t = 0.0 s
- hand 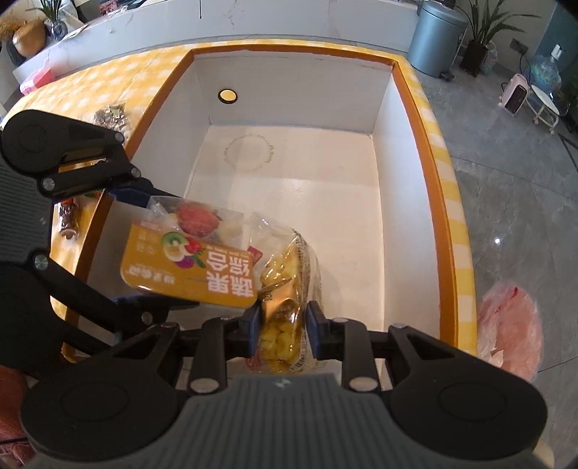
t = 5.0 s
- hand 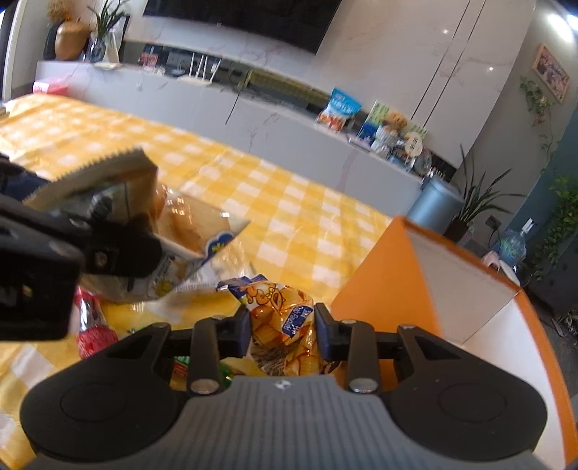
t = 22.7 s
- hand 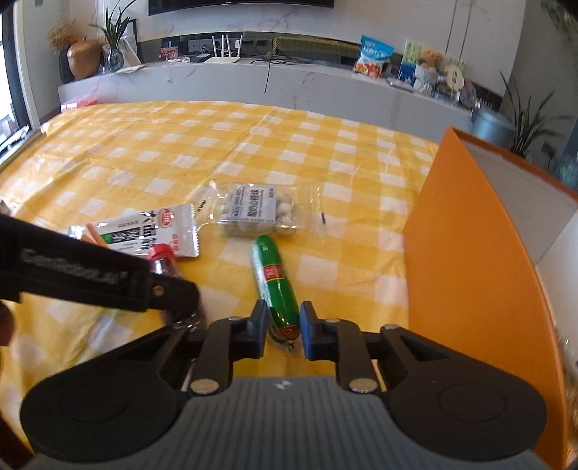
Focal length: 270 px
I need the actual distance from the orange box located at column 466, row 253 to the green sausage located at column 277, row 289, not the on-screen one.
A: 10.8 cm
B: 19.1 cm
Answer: A
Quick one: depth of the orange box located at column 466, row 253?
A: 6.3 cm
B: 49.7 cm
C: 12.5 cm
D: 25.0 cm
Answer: C
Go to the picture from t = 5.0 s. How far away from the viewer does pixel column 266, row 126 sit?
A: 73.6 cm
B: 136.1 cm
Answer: B
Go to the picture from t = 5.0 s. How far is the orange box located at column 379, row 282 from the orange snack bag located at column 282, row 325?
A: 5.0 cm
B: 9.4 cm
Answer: B
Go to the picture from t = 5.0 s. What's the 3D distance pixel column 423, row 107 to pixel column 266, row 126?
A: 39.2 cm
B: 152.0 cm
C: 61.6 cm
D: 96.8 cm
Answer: D
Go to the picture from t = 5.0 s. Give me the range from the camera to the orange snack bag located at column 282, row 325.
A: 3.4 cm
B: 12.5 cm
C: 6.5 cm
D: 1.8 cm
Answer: B
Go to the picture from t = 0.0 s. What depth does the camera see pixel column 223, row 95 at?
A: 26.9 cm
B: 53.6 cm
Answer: A
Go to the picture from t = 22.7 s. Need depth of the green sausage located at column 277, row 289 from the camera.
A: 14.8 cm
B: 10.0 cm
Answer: A
